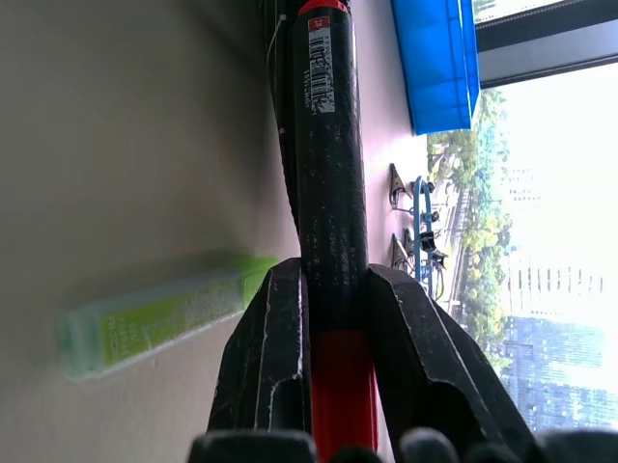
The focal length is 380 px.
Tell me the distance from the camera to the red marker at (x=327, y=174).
91 millimetres.
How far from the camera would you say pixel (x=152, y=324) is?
100 millimetres.
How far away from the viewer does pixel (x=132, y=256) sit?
97 millimetres.
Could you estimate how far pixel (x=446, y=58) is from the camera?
498 millimetres.
